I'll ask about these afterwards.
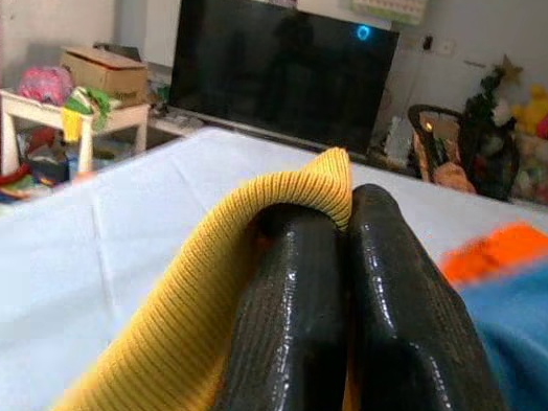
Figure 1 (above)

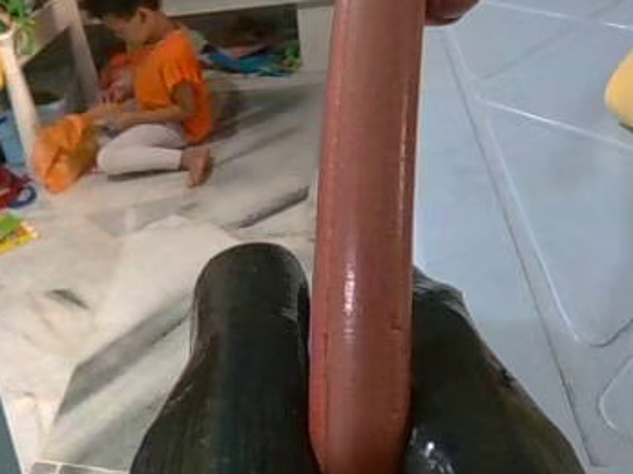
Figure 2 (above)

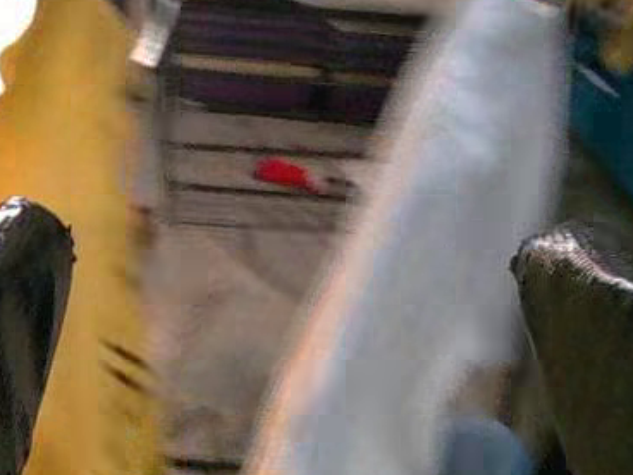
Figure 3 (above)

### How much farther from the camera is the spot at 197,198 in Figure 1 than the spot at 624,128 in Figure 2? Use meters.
0.221

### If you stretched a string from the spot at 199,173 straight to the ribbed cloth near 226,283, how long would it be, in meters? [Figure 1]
0.483

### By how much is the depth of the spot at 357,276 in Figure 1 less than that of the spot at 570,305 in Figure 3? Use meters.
0.024

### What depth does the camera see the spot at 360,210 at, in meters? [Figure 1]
0.080

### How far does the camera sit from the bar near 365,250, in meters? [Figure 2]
0.064

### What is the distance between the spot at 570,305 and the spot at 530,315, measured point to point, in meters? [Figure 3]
0.013

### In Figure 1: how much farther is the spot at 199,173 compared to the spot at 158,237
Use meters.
0.169

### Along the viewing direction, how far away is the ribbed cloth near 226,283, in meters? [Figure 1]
0.080

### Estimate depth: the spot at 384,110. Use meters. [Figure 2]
0.067

